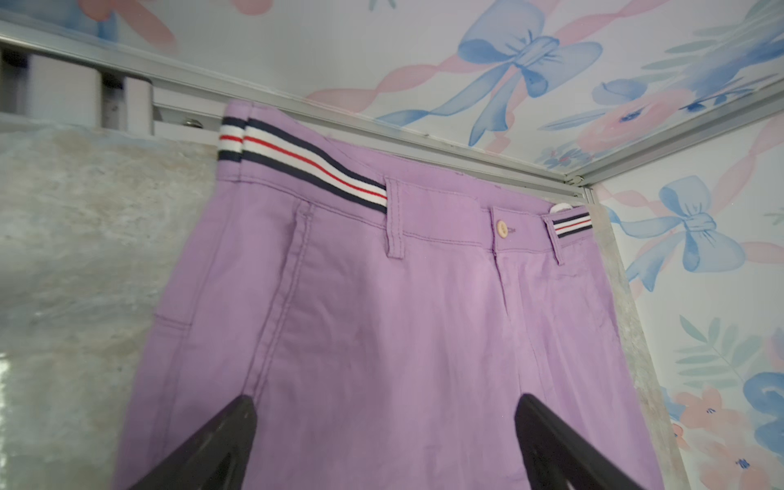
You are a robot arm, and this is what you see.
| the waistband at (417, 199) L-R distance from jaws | right by 2.2 centimeters |
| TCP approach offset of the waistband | 12.6 centimeters |
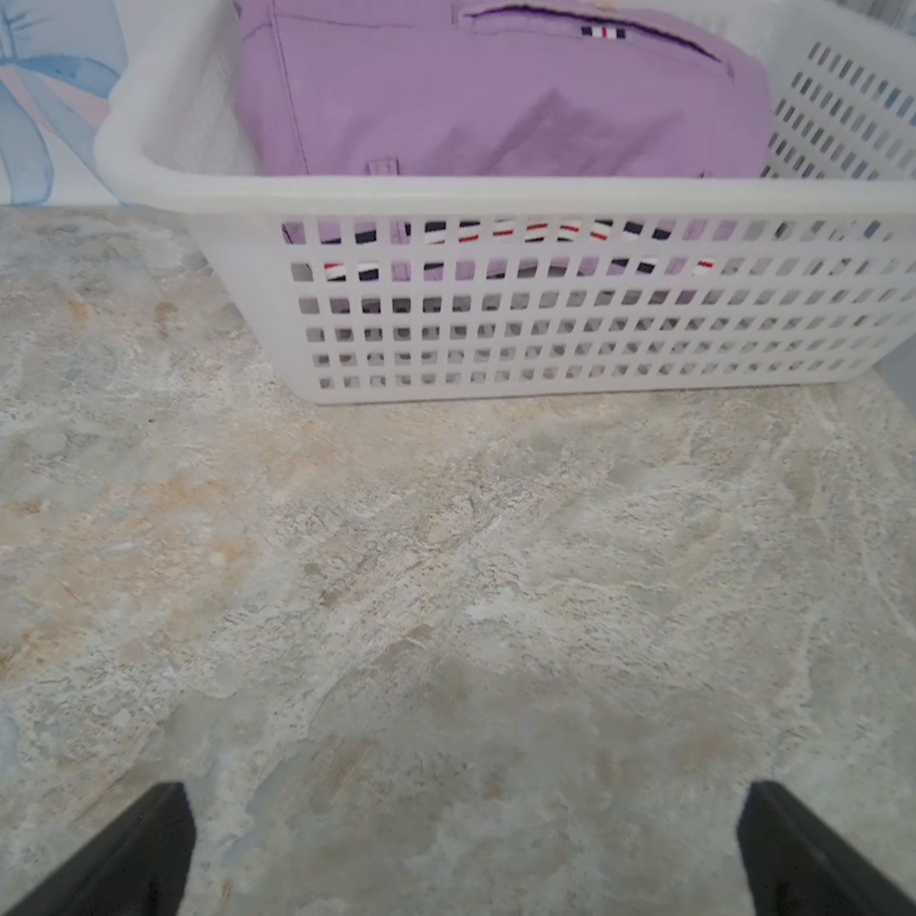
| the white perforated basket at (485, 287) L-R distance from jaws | right by 0.1 centimeters |
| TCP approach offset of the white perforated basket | 14.2 centimeters |
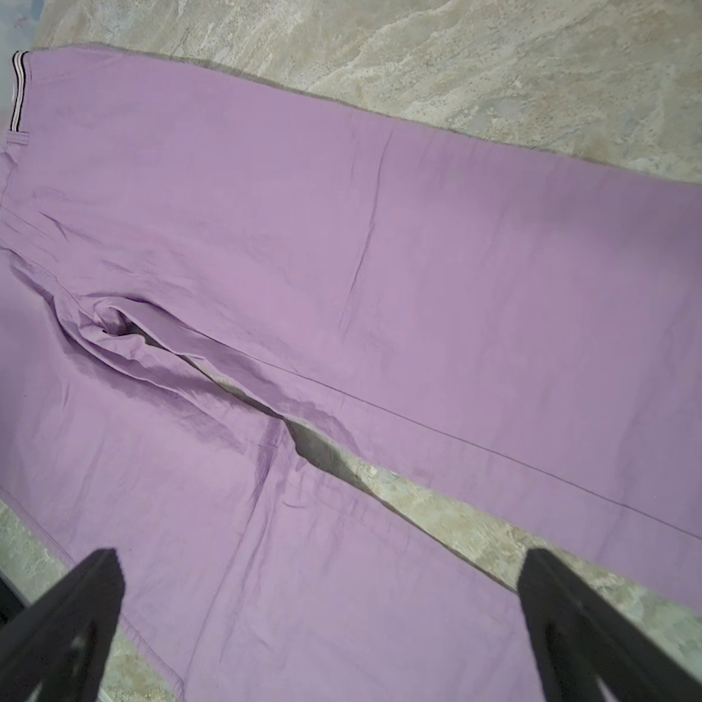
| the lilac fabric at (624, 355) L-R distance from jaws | right by 17.3 centimeters |
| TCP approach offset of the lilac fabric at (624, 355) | 14.9 centimeters |
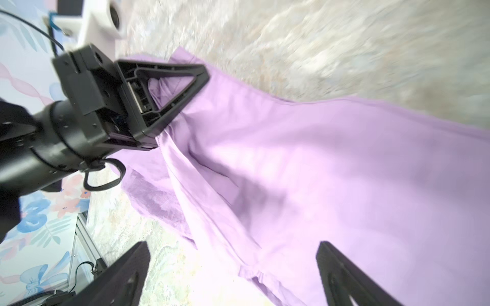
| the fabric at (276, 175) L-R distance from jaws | right by 4.2 centimeters |
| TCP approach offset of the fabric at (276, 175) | 9.4 centimeters |
